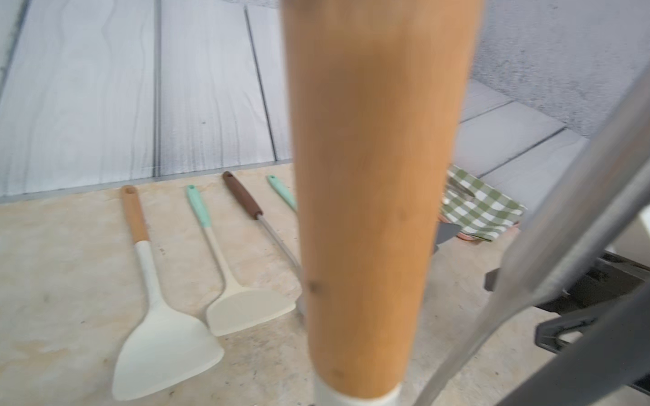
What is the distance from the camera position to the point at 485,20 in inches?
28.79

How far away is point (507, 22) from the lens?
2.287ft

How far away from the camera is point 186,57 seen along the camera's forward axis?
508 mm

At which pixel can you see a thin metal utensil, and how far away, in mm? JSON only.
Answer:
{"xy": [599, 178], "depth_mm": 79}

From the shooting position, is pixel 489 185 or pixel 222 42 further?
pixel 489 185

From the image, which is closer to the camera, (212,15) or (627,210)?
(627,210)

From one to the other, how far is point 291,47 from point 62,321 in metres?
0.415

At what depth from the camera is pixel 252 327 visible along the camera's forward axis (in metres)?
0.363

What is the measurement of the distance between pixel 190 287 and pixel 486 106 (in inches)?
29.50

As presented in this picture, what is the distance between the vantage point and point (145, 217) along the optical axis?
1.509 feet

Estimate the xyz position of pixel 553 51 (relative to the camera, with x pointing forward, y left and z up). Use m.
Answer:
(0.638, -0.468, 0.287)

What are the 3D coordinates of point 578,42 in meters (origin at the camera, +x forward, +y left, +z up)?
(0.605, -0.492, 0.290)

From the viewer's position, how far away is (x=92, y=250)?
1.315ft

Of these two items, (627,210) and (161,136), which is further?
(161,136)

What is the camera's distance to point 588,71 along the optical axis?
0.597m

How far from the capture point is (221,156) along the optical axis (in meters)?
0.610

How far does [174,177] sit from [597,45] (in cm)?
81.0

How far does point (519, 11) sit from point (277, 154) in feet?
1.932
